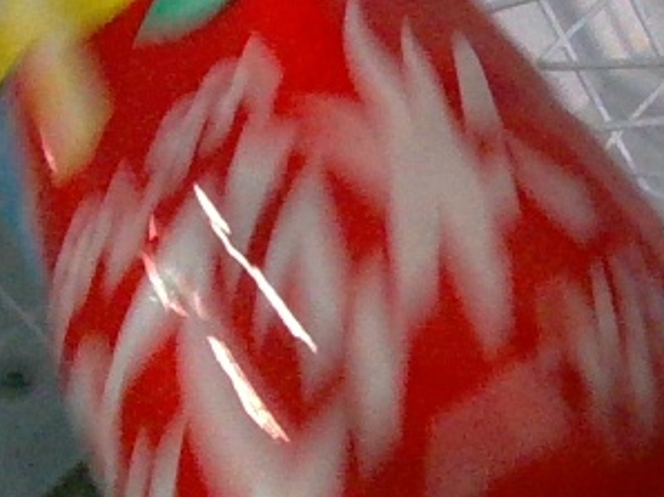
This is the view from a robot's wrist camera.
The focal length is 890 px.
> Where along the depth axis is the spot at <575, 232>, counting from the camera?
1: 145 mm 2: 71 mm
2
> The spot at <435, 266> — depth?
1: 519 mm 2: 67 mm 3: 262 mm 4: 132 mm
2
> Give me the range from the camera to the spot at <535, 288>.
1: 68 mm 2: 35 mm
1
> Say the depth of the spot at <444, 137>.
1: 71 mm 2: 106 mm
1
